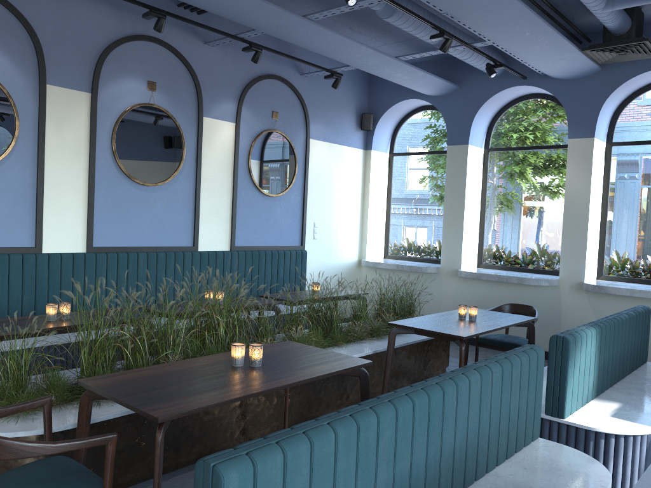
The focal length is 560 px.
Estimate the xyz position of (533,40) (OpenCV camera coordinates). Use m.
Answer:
(1.99, -1.95, 5.40)

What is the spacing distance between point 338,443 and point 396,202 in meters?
7.40

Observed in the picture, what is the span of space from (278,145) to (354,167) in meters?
1.63

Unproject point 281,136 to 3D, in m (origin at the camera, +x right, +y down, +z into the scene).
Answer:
(-0.57, -1.39, 7.32)

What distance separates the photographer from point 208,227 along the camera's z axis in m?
6.54

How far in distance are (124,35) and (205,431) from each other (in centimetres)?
405

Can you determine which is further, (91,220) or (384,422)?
(91,220)

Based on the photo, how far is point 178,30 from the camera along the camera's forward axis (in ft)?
20.0

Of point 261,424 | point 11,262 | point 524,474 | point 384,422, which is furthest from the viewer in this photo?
point 11,262

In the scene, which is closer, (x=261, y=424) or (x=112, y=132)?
(x=261, y=424)

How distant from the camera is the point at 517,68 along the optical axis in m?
7.14

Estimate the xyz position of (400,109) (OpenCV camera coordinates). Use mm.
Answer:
(1145, -2044, 8569)

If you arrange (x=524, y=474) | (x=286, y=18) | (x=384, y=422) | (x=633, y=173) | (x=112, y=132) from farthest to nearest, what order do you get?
1. (x=633, y=173)
2. (x=112, y=132)
3. (x=286, y=18)
4. (x=524, y=474)
5. (x=384, y=422)

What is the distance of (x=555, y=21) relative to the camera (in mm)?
5955

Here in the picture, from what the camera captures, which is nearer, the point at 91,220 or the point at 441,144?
the point at 91,220

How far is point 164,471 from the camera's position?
134 inches

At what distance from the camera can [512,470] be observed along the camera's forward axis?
8.64 ft

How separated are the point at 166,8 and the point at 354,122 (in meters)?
3.34

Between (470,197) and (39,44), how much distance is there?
5406 millimetres

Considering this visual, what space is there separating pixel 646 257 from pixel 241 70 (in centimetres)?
528

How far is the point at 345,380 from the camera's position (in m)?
4.64

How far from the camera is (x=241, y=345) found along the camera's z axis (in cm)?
307

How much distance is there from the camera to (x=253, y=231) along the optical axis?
7083 millimetres
